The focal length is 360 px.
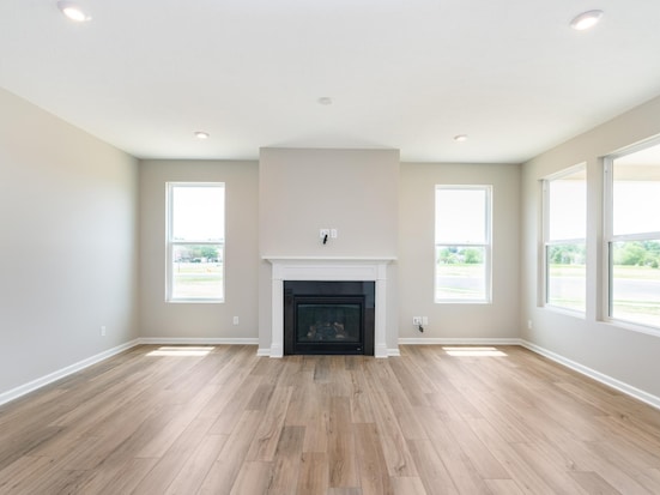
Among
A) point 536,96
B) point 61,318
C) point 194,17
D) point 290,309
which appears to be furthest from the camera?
point 290,309

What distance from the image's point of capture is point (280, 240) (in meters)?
4.60

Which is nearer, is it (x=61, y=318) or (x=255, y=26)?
(x=255, y=26)

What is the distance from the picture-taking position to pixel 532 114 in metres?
3.43

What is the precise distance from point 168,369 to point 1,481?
197cm

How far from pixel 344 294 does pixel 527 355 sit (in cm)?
249

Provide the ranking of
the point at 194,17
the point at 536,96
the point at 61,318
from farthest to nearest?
the point at 61,318, the point at 536,96, the point at 194,17

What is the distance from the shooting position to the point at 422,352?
4.70 m

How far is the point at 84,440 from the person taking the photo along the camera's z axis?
93.7 inches

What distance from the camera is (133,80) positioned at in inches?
109

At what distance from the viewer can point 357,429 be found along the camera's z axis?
8.40ft

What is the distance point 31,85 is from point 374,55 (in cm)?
275

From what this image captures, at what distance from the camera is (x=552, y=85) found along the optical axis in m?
2.84

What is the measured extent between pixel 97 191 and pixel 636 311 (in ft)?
19.1

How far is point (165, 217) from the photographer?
5.12 meters

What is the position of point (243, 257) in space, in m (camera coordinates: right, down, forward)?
(-1.25, 0.14, 5.13)

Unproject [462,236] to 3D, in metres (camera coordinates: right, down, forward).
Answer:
(1.97, -0.16, 5.30)

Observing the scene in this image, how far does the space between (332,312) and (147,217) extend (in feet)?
9.79

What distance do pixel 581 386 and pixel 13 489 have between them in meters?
4.43

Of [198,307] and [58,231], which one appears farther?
[198,307]

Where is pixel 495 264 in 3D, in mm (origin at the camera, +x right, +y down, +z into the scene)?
(2413, 247, 5241)

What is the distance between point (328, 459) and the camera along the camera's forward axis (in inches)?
85.8

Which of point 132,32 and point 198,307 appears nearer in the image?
point 132,32
